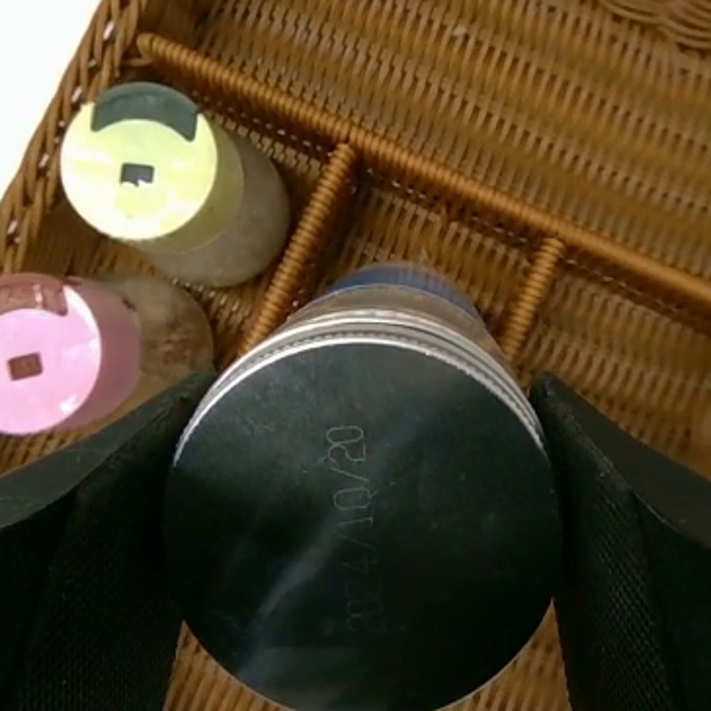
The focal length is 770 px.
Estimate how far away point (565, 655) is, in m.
0.116
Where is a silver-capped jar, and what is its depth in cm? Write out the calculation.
Location: (364, 547)
Opposite edges: (246, 354), (490, 679)
Span in the image = sqrt((490 - 246)^2 + (679 - 354)^2) = 406 px
Real span ≈ 5.4 cm
Distance from the camera = focal length * real span / span in the image = 770 * 5.4 / 406 = 10.2 cm
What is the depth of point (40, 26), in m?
0.344
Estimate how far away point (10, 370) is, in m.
0.218
